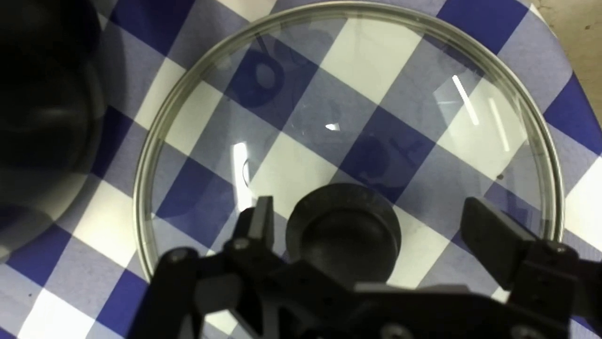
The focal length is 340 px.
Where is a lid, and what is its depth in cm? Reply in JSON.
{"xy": [352, 94], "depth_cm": 20.1}
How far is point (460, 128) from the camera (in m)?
0.20
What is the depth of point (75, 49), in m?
0.18
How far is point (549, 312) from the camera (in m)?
0.08
